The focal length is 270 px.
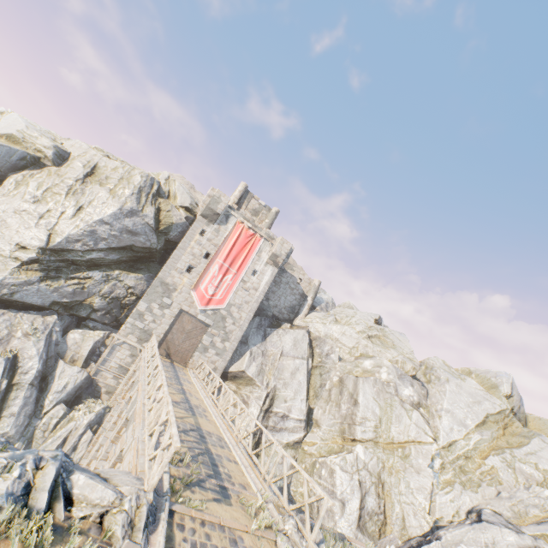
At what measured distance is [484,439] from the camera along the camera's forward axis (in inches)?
785

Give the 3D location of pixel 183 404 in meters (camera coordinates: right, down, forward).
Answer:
(-4.22, 6.09, 12.79)

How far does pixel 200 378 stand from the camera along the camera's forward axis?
19.9 metres

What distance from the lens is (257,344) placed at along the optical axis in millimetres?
27016

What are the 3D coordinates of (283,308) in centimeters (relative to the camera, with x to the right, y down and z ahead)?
(110, 388, 3062)

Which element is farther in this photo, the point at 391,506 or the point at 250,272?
the point at 250,272

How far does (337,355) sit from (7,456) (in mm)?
26823

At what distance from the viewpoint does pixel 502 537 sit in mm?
13812

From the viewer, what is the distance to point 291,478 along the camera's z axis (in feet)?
68.8

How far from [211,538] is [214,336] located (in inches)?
749

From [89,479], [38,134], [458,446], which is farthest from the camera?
[38,134]

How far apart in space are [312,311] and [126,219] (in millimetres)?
21109

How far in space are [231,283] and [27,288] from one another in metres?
14.4

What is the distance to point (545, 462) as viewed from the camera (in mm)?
18625

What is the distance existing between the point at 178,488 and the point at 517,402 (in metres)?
29.7

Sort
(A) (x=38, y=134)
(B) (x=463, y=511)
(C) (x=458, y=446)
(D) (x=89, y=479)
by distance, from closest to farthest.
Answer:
(D) (x=89, y=479), (B) (x=463, y=511), (C) (x=458, y=446), (A) (x=38, y=134)

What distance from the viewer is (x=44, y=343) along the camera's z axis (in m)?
18.3

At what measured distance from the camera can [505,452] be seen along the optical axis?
63.1 ft

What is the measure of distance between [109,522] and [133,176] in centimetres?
2509

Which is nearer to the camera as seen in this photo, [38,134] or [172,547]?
[172,547]

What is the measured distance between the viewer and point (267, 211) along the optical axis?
33219mm

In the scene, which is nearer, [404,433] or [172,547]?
[172,547]

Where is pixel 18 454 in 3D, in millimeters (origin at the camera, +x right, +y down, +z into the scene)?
(-4281, 3019, 4590)
